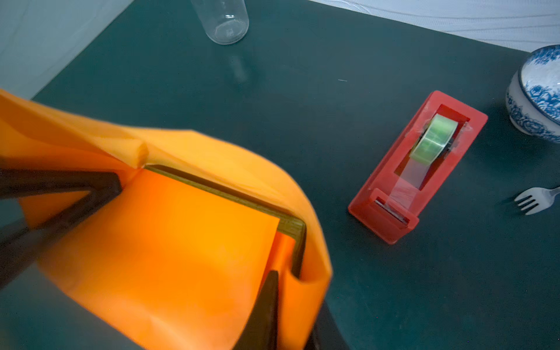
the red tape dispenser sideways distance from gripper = Right by 0.140 meters.
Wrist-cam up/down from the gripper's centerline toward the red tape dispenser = Up.
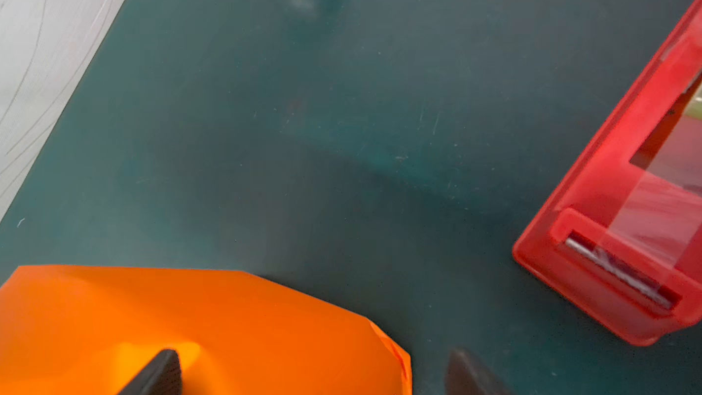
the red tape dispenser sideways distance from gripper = Right by 0.116 meters.
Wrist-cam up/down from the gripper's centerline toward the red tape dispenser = Up.
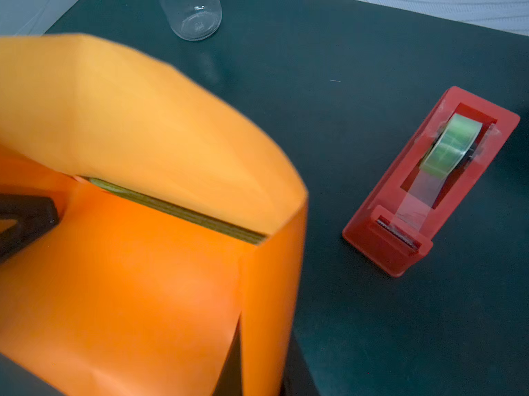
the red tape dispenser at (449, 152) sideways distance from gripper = Right by 0.144 meters.
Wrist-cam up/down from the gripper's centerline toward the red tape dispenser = Up.
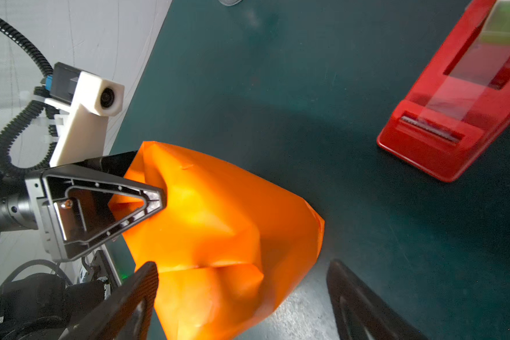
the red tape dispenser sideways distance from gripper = Right by 0.129 meters.
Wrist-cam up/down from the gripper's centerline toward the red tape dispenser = Up.
